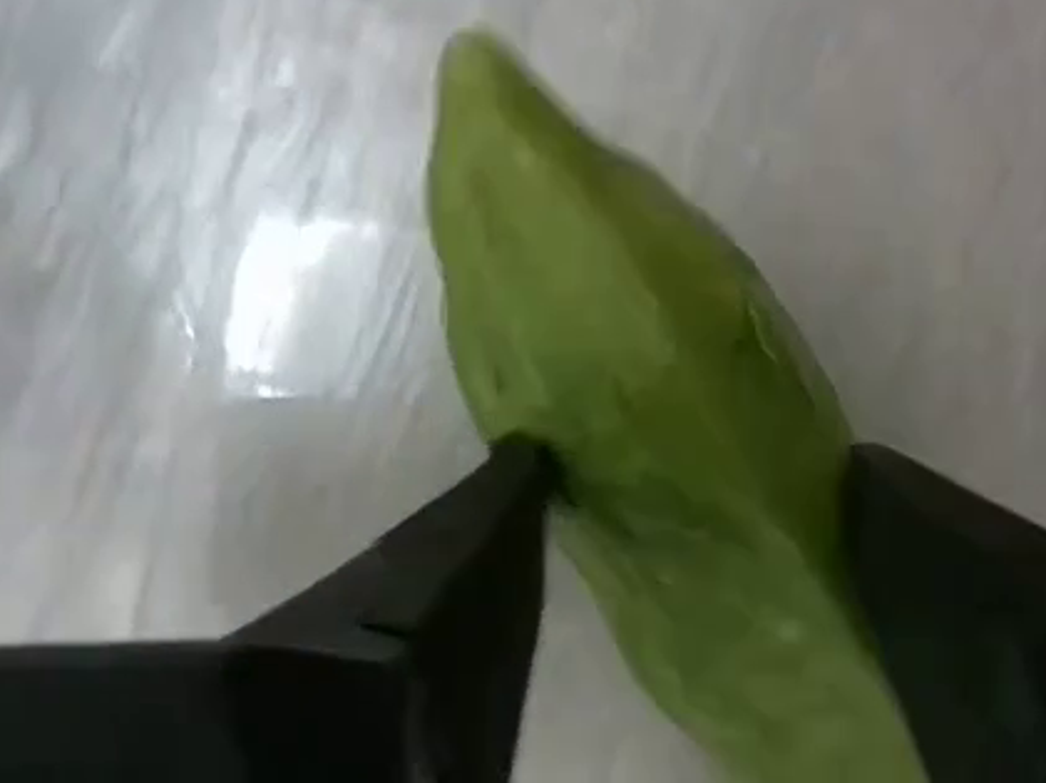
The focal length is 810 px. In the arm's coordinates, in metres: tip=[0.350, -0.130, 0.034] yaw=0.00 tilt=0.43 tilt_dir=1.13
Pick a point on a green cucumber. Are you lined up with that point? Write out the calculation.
Green cucumber: at (654, 423)
Spot straight below the gripper: (698, 484)
Error right in the picture ≈ -0.008 m
Error up in the picture ≈ 0.009 m
Picture right, in the arm's axes = (cos(yaw), sin(yaw)) = (cos(0.00), sin(0.00)) = (1.000, 0.000)
Picture up, in the arm's axes = (-sin(yaw), cos(yaw)) = (0.000, 1.000)
Move = error right · picture right + error up · picture up = -0.008 · (1.000, 0.000) + 0.009 · (0.000, 1.000) = (-0.008, 0.009) m
New position = tip + move = (0.350, -0.130) + (-0.008, 0.009) = (0.342, -0.121) m
Distance to move = √((-0.008)² + 0.009²) = 0.012 m
Lined up (within 0.02 m)? 0.012 < 0.02, so yes
